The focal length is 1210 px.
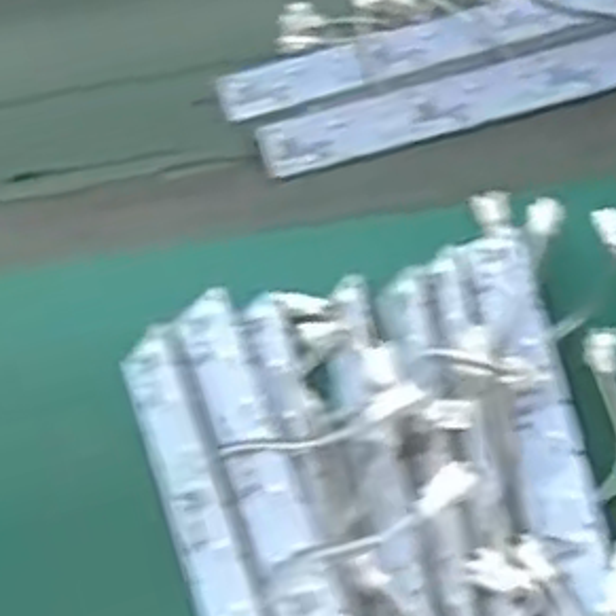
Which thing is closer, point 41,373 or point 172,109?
point 41,373

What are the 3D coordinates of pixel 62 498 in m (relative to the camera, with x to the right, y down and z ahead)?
(-0.090, 0.070, 0.463)

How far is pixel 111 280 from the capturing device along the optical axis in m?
0.53

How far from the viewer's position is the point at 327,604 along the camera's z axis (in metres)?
0.37

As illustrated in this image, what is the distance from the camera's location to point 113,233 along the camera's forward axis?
1.775 feet

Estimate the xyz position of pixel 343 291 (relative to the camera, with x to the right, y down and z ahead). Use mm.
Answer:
(14, -6, 458)

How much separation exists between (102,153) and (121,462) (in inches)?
6.79

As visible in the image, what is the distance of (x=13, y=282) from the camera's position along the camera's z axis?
0.53 m

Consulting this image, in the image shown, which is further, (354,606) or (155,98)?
(155,98)

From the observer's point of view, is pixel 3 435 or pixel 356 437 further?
pixel 3 435

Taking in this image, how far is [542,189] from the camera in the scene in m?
0.51

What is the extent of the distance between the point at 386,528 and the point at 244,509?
0.05m

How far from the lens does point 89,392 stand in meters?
0.49

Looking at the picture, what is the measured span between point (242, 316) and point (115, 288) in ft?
0.27

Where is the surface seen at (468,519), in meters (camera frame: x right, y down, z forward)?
(0.052, 0.068, 0.390)

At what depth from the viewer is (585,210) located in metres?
0.49

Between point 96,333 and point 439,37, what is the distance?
0.21 m

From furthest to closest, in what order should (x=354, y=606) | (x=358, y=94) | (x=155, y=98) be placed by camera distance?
1. (x=155, y=98)
2. (x=358, y=94)
3. (x=354, y=606)

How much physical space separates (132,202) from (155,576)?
0.595 feet

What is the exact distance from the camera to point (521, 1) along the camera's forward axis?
22.19 inches

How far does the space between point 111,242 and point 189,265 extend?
3.8 centimetres

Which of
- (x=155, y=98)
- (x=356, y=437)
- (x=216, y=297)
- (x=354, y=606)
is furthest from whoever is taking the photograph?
(x=155, y=98)

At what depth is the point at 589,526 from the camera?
385 millimetres
